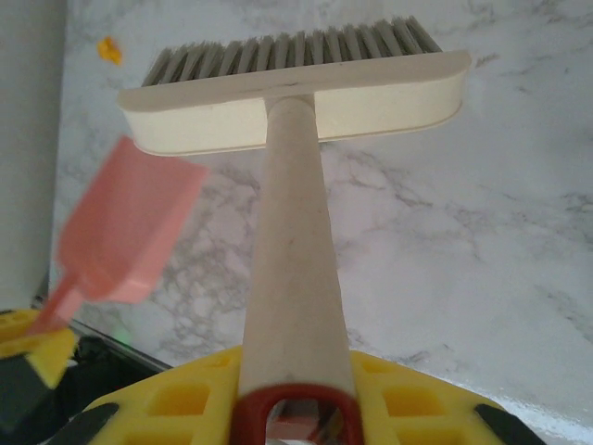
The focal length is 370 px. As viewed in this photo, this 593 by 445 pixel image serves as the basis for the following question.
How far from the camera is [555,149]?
22.7cm

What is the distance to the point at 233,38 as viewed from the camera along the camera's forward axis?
397 millimetres

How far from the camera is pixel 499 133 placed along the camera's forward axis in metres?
0.24

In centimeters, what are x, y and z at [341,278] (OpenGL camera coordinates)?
(3.8, -4.5, -31.1)

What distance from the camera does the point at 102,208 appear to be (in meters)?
0.31

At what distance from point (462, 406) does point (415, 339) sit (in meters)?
0.22

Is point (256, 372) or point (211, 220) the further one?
point (211, 220)

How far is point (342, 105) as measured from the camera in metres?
0.15

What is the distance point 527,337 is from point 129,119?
262 mm

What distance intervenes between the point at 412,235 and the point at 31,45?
749 millimetres

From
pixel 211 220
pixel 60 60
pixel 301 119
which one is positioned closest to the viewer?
pixel 301 119

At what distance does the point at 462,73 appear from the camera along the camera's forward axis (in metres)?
0.15

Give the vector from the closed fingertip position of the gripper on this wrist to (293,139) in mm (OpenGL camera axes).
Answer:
(-2, 66, -33)

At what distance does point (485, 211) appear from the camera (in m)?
0.25

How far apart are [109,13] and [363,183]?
0.52 metres

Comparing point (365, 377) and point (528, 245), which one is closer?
point (365, 377)

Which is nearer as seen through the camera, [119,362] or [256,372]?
[256,372]

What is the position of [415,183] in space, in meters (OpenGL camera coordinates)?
(0.091, 0.032, -0.278)

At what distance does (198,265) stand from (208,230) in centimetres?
4.4

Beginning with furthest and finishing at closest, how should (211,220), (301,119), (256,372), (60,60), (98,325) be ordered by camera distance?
(60,60) → (98,325) → (211,220) → (301,119) → (256,372)

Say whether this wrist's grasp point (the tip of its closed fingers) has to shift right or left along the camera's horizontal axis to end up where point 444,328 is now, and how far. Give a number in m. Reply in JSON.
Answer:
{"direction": "right", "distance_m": 0.106}

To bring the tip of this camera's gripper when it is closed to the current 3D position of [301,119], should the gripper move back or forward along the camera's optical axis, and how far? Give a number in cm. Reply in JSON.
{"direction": "forward", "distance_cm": 4.4}

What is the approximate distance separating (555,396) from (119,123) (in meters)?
0.57

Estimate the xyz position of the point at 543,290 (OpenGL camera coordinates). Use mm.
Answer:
(156, -41, -228)

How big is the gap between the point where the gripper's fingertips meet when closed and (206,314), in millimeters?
337

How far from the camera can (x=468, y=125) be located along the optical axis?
257 millimetres

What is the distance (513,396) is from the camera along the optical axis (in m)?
0.23
